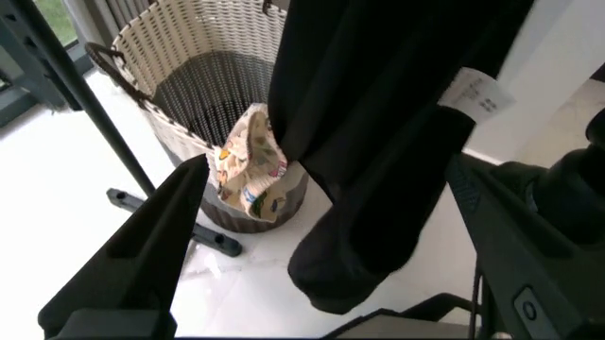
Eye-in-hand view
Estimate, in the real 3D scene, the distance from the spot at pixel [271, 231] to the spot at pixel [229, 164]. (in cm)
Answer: Approx. 46.3 centimeters.
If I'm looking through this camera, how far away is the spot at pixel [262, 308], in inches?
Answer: Approx. 28.6 inches.
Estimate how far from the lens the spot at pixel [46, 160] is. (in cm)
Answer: Approx. 104.4 centimeters.
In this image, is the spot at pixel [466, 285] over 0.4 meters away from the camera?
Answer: Yes.
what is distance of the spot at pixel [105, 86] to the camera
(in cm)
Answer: Approx. 119.4 centimeters.
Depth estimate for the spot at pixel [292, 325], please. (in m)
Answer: Approx. 0.701 meters.
